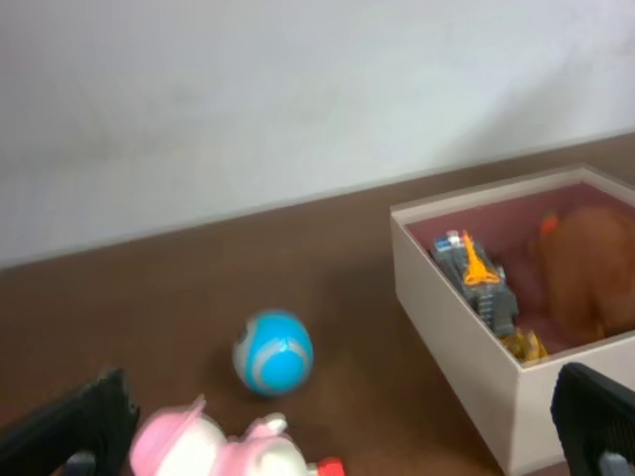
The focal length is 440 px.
Held up as a printed transparency and seen from its reverse side, which side of the blue ball would the brown plush be on, left or right?
left

If the robot kept only the left half of the image, would the brown plush still be visible?
no

Taking image rows numbered from the top, is the row of the blue ball minus the row of the brown plush positive or negative?
positive

